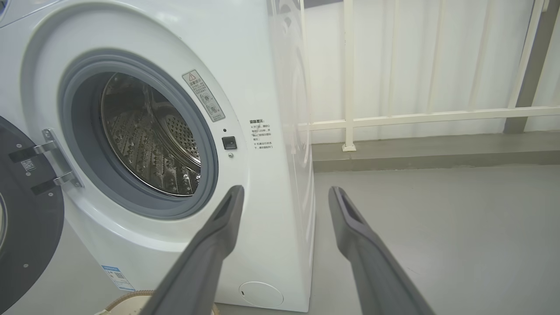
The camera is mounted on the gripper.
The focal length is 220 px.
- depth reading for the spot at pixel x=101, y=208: 19.8 inches.
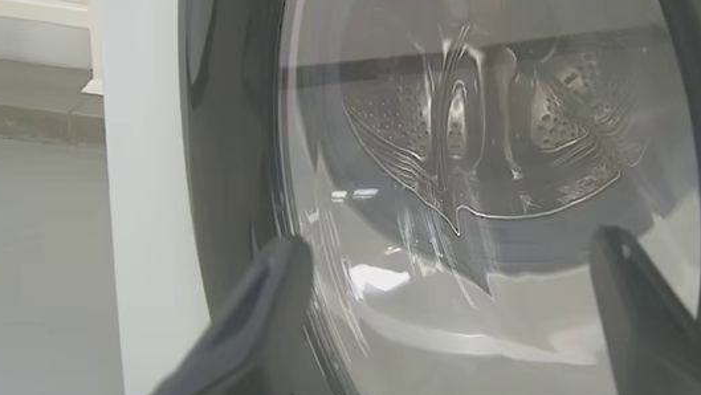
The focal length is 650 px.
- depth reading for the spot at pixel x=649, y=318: 3.1 inches.
